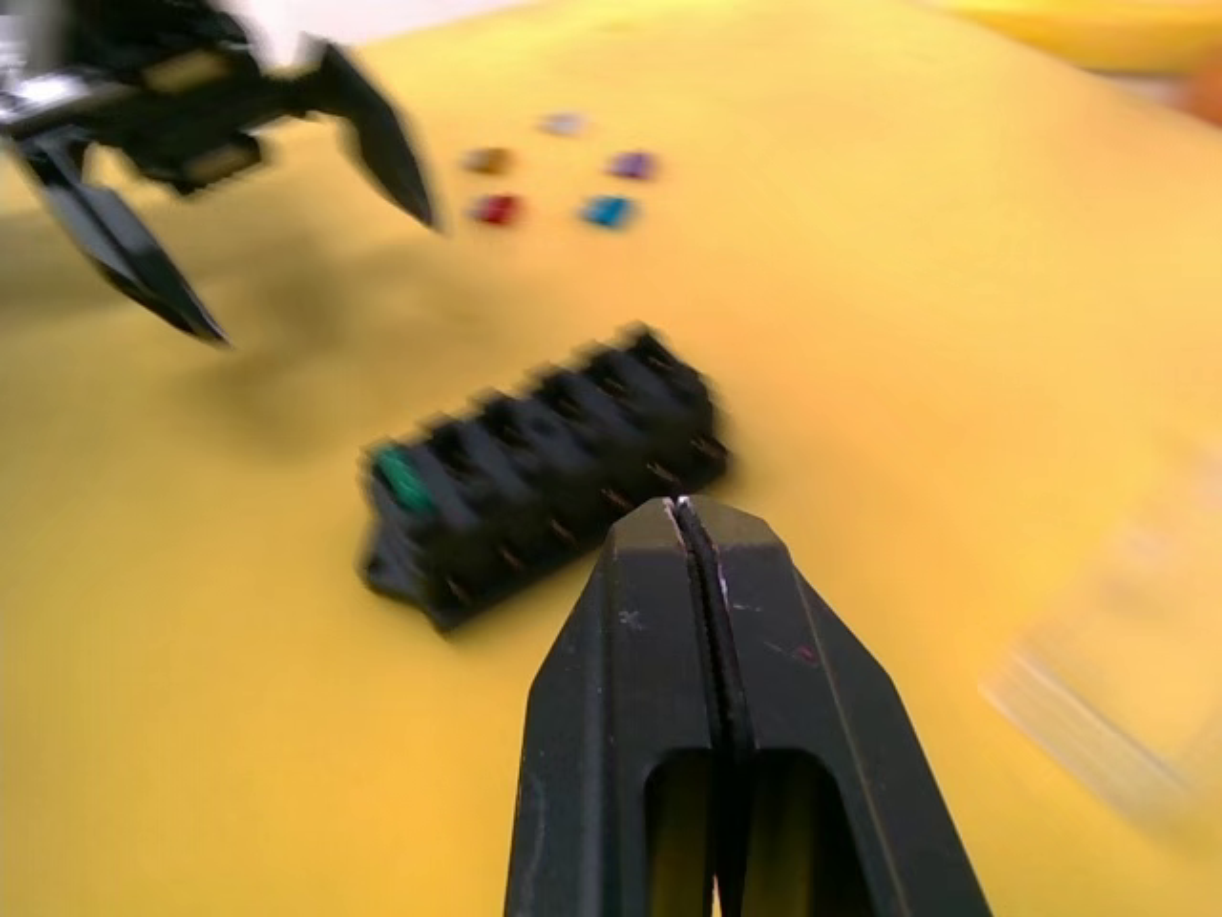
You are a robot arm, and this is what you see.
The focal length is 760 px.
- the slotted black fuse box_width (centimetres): 4.7
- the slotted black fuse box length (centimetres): 10.0
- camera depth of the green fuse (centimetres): 18.4
